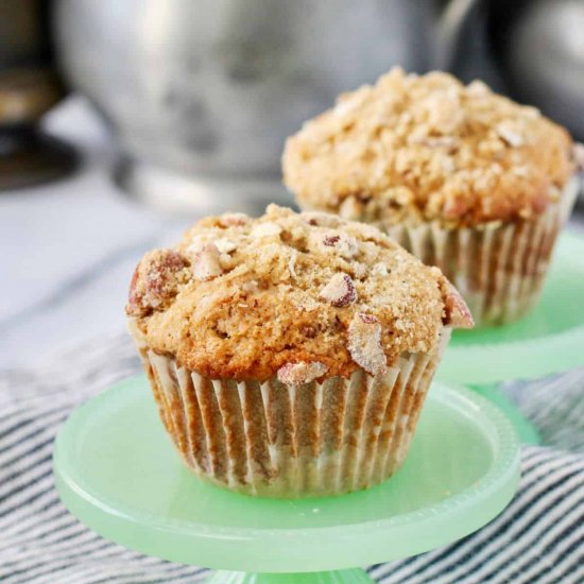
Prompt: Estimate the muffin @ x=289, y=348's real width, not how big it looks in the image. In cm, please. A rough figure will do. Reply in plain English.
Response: The estimated width of the muffin @ x=289, y=348 is 7cm.

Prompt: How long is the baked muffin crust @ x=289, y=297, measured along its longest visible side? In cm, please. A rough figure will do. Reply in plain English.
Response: Measured along its longest side, the baked muffin crust @ x=289, y=297 is about 7cm.

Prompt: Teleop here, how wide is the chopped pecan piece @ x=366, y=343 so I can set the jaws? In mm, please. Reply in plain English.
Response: From the image, the width of the chopped pecan piece @ x=366, y=343 is estimated at 7mm.

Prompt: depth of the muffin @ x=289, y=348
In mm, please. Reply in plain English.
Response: Along the camera's viewing axis, the muffin @ x=289, y=348 is 339mm out.

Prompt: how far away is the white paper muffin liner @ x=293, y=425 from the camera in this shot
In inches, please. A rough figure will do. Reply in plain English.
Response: From where the picture was taken, the white paper muffin liner @ x=293, y=425 is about 14in away.

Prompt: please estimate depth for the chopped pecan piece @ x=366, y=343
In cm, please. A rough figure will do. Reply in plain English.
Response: From the lens, the chopped pecan piece @ x=366, y=343 is about 34cm away.

